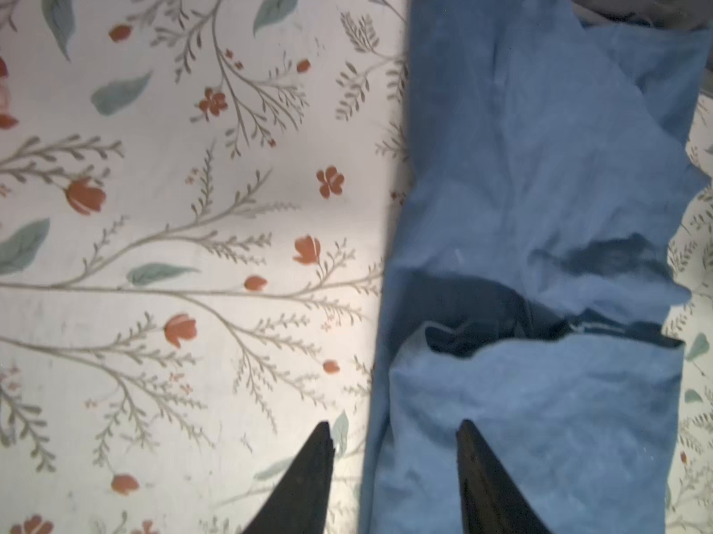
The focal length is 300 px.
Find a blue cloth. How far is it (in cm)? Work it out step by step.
Location: (558, 180)
Edges: (388, 258), (685, 289)
Apparent size = sqrt((685 - 388)**2 + (289 - 258)**2) = 299 px
True size ~ 19.8 cm
Depth = focal length * true size / apparent size = 300 * 19.8 / 299 = 19.9 cm
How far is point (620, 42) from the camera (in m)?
0.220
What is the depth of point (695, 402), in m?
0.258
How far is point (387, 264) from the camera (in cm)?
18.0
